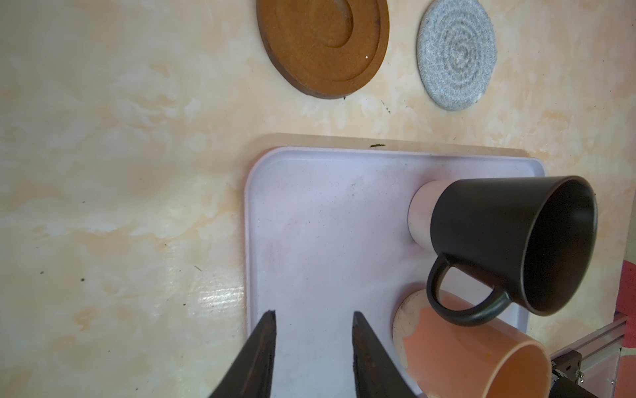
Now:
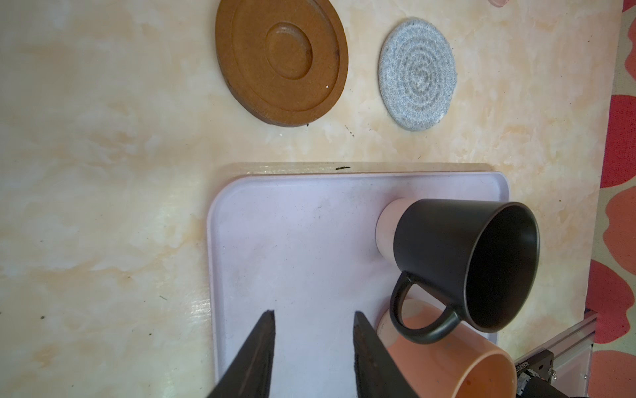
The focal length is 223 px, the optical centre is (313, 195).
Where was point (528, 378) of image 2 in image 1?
[555, 378]
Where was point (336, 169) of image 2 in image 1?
[371, 146]
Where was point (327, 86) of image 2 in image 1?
[366, 56]
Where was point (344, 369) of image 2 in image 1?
hidden
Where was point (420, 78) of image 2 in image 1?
[460, 54]
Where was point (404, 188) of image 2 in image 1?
[438, 170]
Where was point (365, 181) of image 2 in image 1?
[400, 161]
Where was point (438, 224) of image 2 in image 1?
[485, 201]
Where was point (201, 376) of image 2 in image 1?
[232, 351]
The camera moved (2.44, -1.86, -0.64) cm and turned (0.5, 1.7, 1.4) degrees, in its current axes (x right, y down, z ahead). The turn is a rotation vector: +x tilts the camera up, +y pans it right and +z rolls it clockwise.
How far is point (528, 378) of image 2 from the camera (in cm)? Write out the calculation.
Same point in image 1: (555, 378)
Lens distortion: small, but non-square pixels can throw off triangulation
Estimated depth ≈ 37.7 cm
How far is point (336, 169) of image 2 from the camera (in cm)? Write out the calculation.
Same point in image 1: (371, 146)
Lens distortion: small
With the camera's turn undone = (371, 146) rotated by (-0.5, -1.7, -1.4) degrees = (363, 147)
Disparity in x = 363 − 336 = 27 px
Pixels from centre = 363 − 313 = 50 px
Depth = (focal length × move right − pixels from centre × move ahead) ÷ disparity = (223 × 2.44 − 50 × (-0.64)) ÷ 27 = (544.12 − (-32)) ÷ 27 = 576.12 ÷ 27 = 21.3 cm
